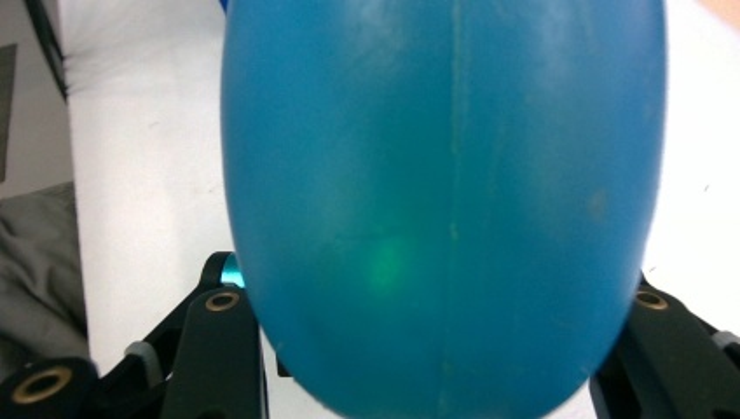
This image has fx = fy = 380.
<question>Measure the surface at [431, 311] to the surface at [730, 266], straight line. Use millimetres.</question>
<answer>Best guess: 258 millimetres.</answer>
<question>Measure the surface at [348, 264] to the surface at [205, 107], straight line. Use millimetres.</question>
<answer>Best guess: 286 millimetres.</answer>
<question>Measure the surface at [89, 117] to the surface at [63, 63], straight line. Use millimetres.</question>
<answer>Best guess: 76 millimetres.</answer>
<question>For this image, determine the depth of the surface at [730, 266]. Use millimetres.</question>
<answer>Somewhere near 215 millimetres.</answer>
<question>Along the viewing direction, how far away is the surface at [431, 311] (millimetres)?</question>
<answer>Maybe 49 millimetres.</answer>
<question>In terms of depth, which comes first from the camera: the surface at [109, 313] or the surface at [205, 107]?</question>
<answer>The closer one is the surface at [109, 313].</answer>
<question>Where along the depth axis is the surface at [63, 63], counting from the camera (millimetres)?</question>
<answer>Somewhere near 325 millimetres.</answer>
